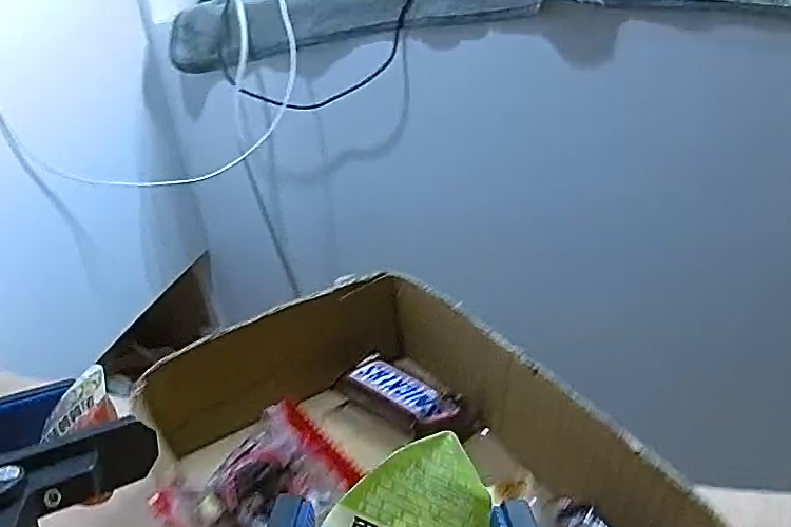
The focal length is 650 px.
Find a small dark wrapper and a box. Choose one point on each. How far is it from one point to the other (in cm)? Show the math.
Small dark wrapper: pixel (381, 387), depth ≈ 34.7 cm
Box: pixel (199, 396), depth ≈ 35.0 cm
Offset in the image plane ≈ 10.1 cm
Depth offset = 35.0 - 34.7 = 0.3 cm
Distance = √(offset in the image plane² + depth offset²) = √(10.1² + 0.3²) = 10.1 cm
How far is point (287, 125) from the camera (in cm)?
69.7
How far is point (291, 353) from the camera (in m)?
0.368
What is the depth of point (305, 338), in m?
0.368
